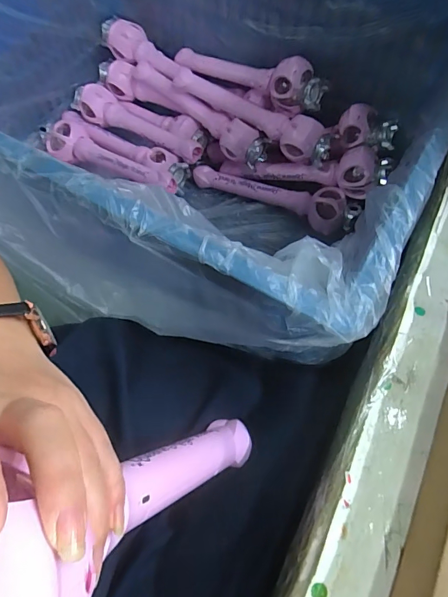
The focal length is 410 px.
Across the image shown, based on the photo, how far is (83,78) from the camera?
0.956 m

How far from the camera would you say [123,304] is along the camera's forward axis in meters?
0.514

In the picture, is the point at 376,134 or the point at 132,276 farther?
the point at 376,134

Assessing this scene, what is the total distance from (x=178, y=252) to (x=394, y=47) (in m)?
0.606

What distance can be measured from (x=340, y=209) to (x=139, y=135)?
472 millimetres

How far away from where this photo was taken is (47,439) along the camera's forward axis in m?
0.156

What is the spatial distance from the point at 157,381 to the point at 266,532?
178 millimetres

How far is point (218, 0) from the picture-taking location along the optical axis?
0.764 m

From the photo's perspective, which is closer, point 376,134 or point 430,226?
point 430,226

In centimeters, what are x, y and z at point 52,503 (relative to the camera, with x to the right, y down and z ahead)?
(-5.9, 7.0, 14.5)

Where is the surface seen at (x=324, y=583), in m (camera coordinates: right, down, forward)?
(0.070, 0.196, 0.295)

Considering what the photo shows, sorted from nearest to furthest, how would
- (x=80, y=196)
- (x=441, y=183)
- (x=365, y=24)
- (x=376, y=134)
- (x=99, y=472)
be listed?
(x=99, y=472), (x=80, y=196), (x=441, y=183), (x=365, y=24), (x=376, y=134)

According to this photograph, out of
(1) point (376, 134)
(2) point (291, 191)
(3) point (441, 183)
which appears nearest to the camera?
(3) point (441, 183)

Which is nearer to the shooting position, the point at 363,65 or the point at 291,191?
the point at 363,65

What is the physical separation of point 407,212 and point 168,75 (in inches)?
27.21

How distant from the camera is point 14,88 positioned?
2.651 feet

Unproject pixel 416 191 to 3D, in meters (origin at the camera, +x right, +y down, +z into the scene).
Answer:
(0.200, -0.111, 0.422)

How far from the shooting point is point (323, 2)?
0.681 meters

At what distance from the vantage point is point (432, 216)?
427 millimetres

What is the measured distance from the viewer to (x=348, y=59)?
748 mm

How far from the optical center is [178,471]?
11.85 inches

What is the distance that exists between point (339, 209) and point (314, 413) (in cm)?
51.5

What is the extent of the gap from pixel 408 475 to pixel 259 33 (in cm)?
79.9
